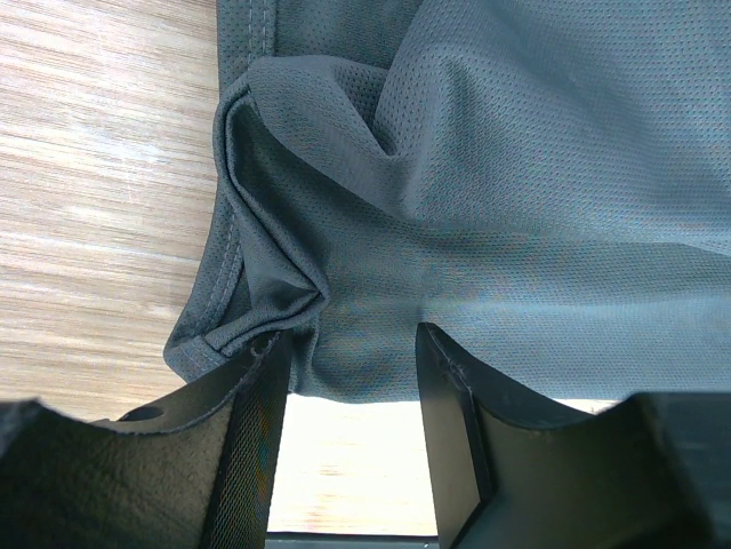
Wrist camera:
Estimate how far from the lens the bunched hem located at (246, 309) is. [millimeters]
The bunched hem located at (246, 309) appears at a camera distance of 139 mm.
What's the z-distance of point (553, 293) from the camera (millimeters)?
The camera is separated from point (553, 293) by 148 mm.
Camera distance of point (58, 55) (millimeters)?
Point (58, 55) appears at a camera distance of 106 mm.
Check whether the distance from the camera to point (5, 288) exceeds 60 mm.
yes
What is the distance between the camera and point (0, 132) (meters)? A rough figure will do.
The distance between the lens and point (0, 132) is 0.11 m.
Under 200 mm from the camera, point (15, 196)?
yes
